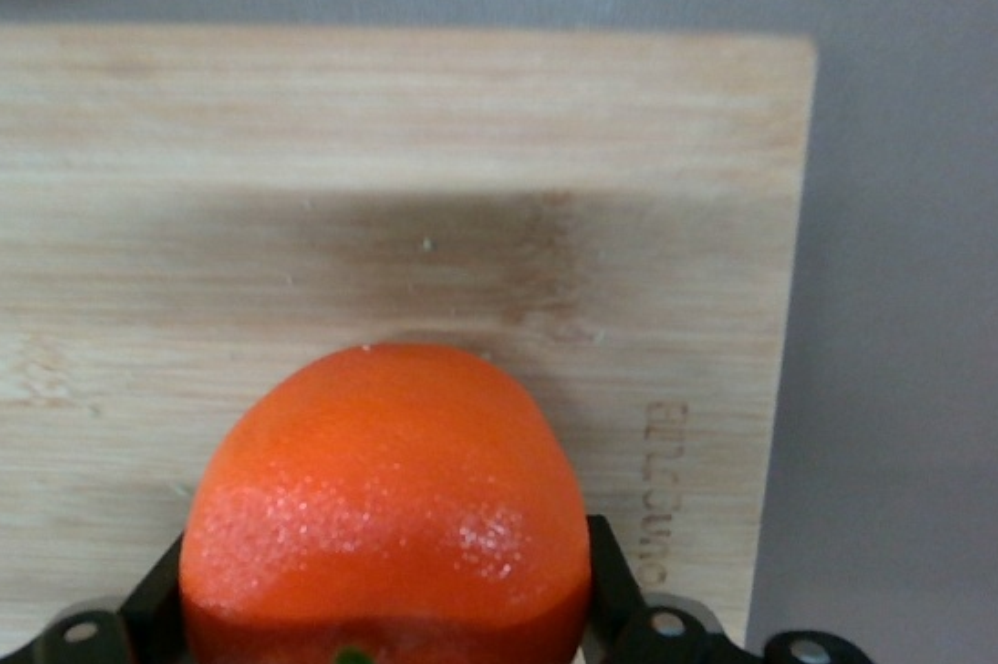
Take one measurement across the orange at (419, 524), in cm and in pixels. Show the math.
Physical size ≈ 7.0 cm
Opposite edges: (188, 524), (584, 524)
Apparent size = 584 − 188 = 396 px
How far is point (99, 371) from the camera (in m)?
0.174
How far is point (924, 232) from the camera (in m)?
0.170
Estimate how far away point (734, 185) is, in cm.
15.9
